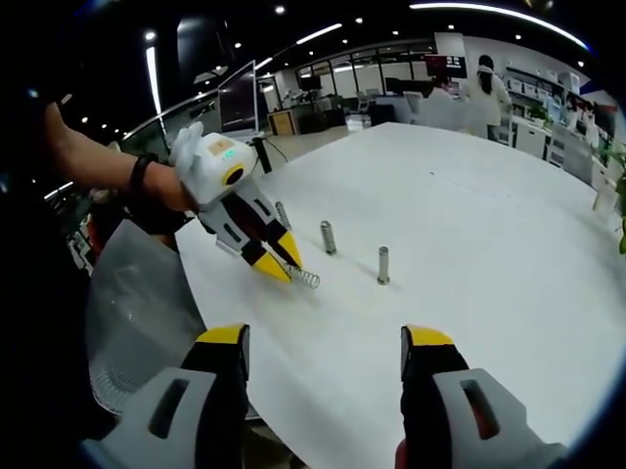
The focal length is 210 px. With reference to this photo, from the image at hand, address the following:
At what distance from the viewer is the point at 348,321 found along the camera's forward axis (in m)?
0.232

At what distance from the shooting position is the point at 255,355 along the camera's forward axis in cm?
21.7

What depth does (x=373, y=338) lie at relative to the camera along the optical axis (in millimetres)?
208

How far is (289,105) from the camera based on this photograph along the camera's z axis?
4.627 meters

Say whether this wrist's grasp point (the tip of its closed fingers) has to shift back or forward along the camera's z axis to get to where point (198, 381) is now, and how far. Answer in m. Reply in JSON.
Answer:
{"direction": "back", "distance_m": 0.075}

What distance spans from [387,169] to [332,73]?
5.987 metres

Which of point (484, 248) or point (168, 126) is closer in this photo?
point (484, 248)

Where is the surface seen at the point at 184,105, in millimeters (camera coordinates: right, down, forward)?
(-3876, -3802, 3989)

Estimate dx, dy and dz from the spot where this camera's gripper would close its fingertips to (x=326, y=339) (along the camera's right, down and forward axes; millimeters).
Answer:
(2, 55, 94)

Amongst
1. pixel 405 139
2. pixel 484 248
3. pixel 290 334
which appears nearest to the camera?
pixel 290 334

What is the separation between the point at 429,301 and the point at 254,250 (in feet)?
0.717

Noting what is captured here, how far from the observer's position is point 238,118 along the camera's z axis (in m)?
0.581

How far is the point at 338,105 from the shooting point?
461.1 centimetres

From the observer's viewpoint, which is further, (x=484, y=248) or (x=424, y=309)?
(x=484, y=248)

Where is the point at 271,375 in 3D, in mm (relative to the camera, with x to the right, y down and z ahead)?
(-56, 156, 194)

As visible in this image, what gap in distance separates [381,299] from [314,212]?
243mm

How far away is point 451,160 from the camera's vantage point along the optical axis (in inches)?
20.31

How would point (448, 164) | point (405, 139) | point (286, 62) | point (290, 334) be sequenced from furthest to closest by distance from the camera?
point (286, 62) → point (405, 139) → point (448, 164) → point (290, 334)

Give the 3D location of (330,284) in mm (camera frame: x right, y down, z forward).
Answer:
(12, 63, 280)

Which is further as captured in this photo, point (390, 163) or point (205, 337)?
point (390, 163)

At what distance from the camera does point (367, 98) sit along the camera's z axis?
176.07 inches

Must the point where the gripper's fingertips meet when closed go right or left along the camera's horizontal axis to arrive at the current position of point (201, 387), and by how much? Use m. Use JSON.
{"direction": "left", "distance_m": 0.045}

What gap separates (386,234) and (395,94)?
527.0 cm

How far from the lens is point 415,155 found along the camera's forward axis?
0.575 meters

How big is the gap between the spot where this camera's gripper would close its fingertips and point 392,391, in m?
0.117

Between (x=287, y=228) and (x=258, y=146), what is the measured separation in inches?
20.05

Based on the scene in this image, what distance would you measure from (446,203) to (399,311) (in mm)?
263
